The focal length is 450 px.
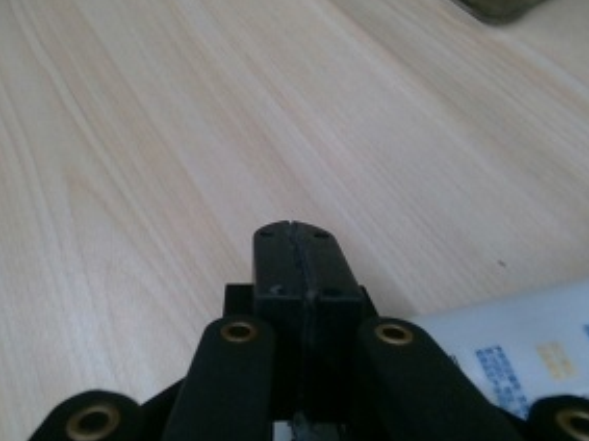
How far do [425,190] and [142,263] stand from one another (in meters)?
0.093

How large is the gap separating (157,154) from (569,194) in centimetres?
13.2

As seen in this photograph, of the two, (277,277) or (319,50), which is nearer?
(277,277)

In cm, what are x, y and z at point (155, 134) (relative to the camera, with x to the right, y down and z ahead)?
(-5.2, -3.2, 16.4)

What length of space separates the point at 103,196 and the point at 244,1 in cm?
10.3

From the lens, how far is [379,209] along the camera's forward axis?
144 mm

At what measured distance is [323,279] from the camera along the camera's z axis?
0.080 metres

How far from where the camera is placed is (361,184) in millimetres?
149

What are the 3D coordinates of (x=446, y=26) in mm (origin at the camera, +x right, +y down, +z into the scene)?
(56, -72, 174)

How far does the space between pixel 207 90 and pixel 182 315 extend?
0.087 metres

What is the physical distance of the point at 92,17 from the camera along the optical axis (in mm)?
196

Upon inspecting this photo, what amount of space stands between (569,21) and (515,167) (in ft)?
0.213

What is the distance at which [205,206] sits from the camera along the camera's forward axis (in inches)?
5.88

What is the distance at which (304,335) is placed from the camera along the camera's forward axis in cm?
7.6

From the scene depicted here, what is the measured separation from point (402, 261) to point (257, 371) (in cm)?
8.4

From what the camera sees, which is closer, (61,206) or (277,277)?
(277,277)

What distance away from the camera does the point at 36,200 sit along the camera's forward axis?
0.511 feet

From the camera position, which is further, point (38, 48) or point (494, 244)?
point (38, 48)

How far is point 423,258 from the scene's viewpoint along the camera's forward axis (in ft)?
0.448

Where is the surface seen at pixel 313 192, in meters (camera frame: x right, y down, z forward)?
(0.006, -0.009, 0.149)

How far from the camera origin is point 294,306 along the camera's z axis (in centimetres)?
7.6

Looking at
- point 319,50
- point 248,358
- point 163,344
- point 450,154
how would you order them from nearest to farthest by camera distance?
1. point 248,358
2. point 163,344
3. point 450,154
4. point 319,50

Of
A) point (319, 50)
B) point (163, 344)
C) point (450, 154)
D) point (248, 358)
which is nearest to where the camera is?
point (248, 358)
